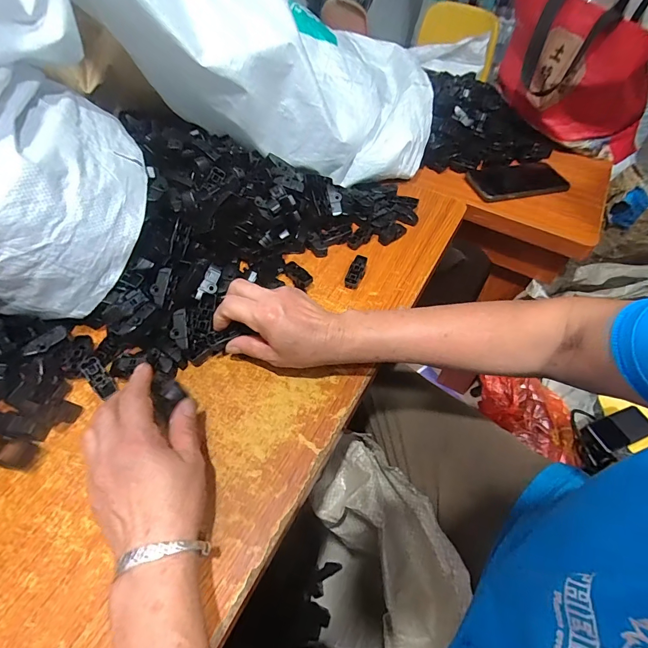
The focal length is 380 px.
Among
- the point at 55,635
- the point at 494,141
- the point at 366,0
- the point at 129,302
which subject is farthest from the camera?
the point at 366,0

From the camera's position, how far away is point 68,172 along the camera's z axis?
0.358 metres

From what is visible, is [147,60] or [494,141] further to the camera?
[494,141]

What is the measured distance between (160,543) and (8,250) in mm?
274

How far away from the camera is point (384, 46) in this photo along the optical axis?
2.306 ft

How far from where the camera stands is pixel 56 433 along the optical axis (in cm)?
38.6

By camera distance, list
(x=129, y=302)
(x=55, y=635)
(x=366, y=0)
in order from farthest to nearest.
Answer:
1. (x=366, y=0)
2. (x=129, y=302)
3. (x=55, y=635)

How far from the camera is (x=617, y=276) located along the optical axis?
0.707 metres

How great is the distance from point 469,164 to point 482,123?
0.100 meters

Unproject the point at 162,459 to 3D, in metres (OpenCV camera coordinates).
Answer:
(-0.120, 0.101, 0.301)

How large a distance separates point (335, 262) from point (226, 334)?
18.8cm

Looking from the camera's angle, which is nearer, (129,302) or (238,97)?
(129,302)

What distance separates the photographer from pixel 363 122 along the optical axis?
55.3 centimetres

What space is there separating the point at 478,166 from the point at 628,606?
2.114ft

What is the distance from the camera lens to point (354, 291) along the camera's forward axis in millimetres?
491

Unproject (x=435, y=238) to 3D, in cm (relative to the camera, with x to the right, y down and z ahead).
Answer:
(16.9, -12.8, 55.6)

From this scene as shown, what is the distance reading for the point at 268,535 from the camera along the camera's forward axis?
1.098 feet

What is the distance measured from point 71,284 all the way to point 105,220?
0.240ft

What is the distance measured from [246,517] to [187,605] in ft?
0.279

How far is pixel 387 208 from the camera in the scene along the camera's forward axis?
564 mm

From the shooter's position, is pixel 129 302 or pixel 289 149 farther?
pixel 289 149

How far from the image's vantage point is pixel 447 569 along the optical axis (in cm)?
40.0

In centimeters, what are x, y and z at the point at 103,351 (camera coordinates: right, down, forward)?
(-22.9, 2.7, 41.5)
